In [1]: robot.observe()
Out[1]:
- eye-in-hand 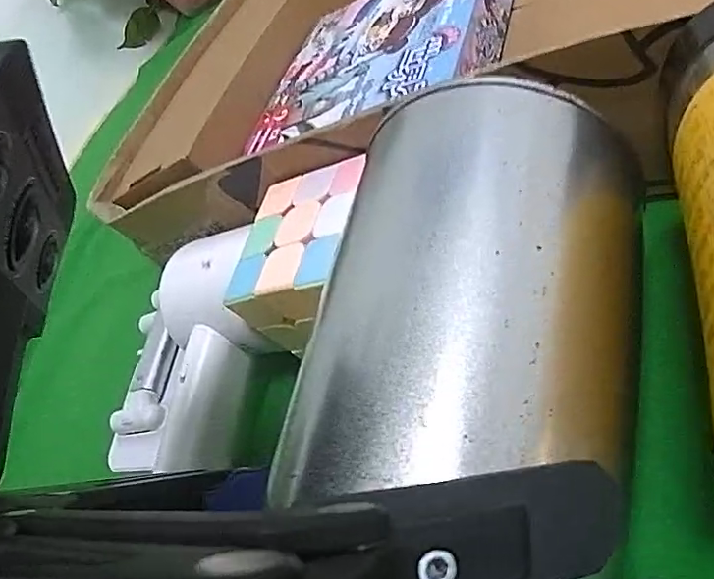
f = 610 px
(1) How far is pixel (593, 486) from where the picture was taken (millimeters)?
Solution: Pixel (593, 486) sits about 84mm away.
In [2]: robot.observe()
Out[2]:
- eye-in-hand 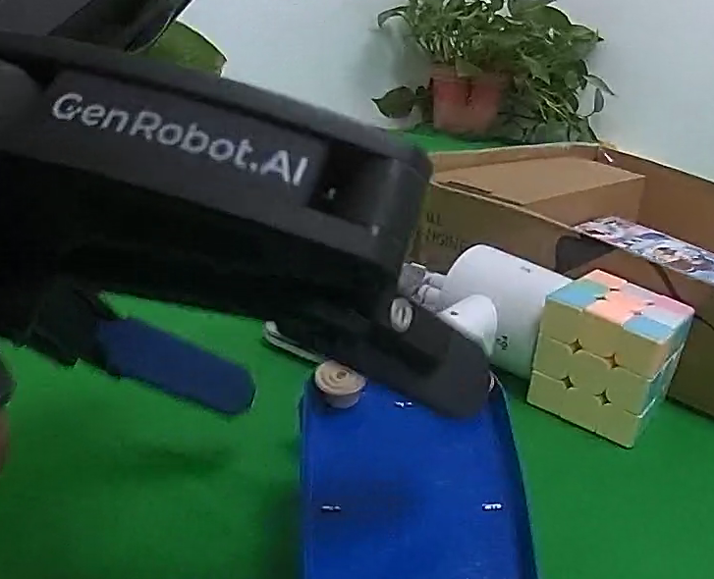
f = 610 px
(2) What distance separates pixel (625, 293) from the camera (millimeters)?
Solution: I'd estimate 262mm.
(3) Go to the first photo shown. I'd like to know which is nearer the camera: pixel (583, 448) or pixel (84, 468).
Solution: The nearer one is pixel (583, 448).
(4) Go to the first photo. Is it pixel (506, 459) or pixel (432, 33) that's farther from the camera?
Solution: The farther one is pixel (432, 33).
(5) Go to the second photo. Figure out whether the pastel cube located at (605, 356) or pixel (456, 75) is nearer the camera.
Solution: The pastel cube located at (605, 356) is closer.
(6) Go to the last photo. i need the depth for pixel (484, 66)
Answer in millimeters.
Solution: Looks like 1052mm.
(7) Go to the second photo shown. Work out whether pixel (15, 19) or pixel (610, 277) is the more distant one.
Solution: Pixel (610, 277), it's more distant.
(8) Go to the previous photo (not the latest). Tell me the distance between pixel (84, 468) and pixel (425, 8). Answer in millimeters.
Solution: About 316mm apart.
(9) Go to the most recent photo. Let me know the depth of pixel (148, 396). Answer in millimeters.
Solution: Roughly 266mm.
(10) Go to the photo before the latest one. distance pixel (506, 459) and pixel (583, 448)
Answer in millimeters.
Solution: Roughly 18mm in a straight line.
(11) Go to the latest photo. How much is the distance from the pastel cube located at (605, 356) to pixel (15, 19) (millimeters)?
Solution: The distance is about 237mm.
